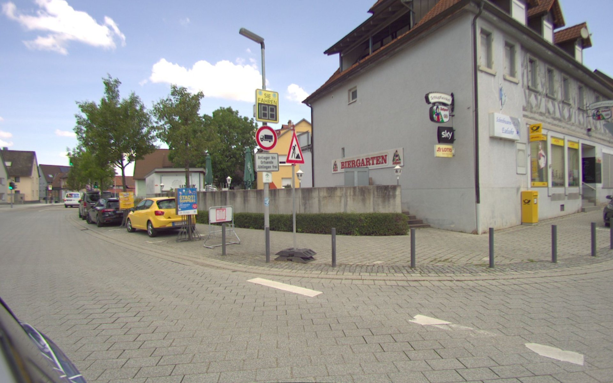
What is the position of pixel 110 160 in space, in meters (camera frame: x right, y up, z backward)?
(-8.93, 1.36, -14.85)

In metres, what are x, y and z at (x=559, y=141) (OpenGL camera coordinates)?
(11.91, 2.21, -14.73)

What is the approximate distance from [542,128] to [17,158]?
83.6 m

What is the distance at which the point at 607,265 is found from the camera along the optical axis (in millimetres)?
6141

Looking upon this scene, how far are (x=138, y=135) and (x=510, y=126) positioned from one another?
619 inches

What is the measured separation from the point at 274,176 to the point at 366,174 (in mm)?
27115

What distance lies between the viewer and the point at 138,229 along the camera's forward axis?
40.9 feet

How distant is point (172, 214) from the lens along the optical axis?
11.6 m

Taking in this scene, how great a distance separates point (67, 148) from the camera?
25211mm

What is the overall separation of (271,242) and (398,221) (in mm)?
4317

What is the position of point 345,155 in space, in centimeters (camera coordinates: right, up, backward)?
(239, 184, -1743)

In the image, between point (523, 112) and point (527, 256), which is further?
point (523, 112)

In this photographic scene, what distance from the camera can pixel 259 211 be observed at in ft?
47.1

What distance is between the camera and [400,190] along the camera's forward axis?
1138 cm

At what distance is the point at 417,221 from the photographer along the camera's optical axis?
1233 cm

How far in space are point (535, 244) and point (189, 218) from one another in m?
11.1

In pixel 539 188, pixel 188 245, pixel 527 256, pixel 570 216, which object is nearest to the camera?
pixel 527 256

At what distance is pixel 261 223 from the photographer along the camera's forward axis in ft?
43.0

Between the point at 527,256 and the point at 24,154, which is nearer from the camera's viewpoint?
the point at 527,256

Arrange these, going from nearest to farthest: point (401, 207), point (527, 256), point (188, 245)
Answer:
1. point (527, 256)
2. point (188, 245)
3. point (401, 207)

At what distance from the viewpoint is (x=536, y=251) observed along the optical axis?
754 centimetres

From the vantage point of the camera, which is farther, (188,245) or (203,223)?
(203,223)

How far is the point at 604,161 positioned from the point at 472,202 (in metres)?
14.6
